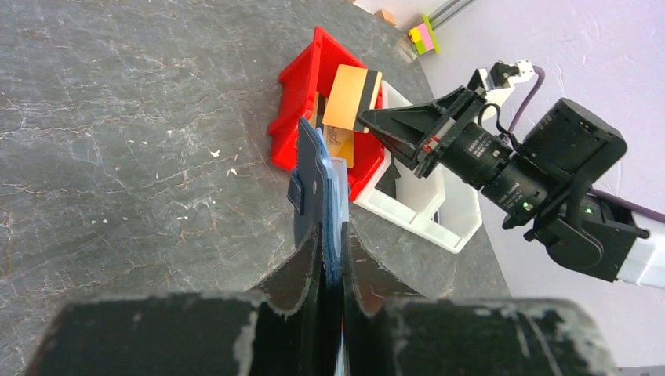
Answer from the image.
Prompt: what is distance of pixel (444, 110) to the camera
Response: Its depth is about 36.7 centimeters.

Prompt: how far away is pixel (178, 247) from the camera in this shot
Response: Pixel (178, 247) sits about 28.4 centimeters away.

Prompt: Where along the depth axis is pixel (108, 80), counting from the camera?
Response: Around 29.2 centimeters.

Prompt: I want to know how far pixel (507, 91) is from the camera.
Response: Its depth is about 37.6 centimeters.

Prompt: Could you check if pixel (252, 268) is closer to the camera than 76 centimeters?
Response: Yep

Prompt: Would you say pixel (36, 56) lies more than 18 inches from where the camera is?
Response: Nope

